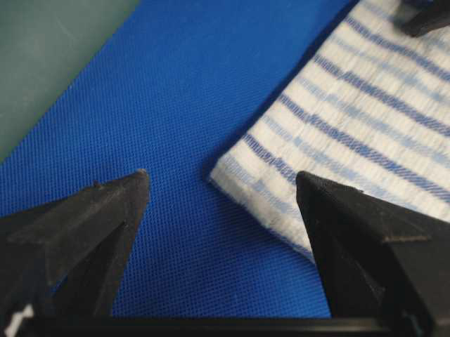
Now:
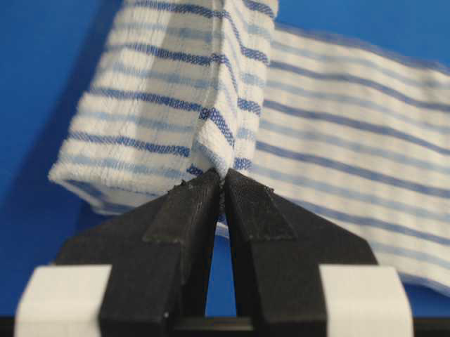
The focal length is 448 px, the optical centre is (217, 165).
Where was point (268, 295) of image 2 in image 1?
on the gripper
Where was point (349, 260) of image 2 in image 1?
on the gripper
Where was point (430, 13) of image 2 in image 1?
out of view
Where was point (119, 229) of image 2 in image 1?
on the gripper
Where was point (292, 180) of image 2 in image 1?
out of view
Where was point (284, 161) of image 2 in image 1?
out of view
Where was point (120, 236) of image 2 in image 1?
on the gripper
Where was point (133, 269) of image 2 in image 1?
on the gripper
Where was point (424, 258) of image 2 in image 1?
out of view
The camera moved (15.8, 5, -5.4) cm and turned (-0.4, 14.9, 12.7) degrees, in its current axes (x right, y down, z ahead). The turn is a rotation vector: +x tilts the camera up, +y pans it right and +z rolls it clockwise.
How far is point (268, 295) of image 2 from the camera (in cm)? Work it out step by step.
In image 1: it moves with the camera, so can't triangulate
Depth ≈ 7.5 cm
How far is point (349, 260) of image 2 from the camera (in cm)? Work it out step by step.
In image 1: it moves with the camera, so can't triangulate
Depth ≈ 8.1 cm
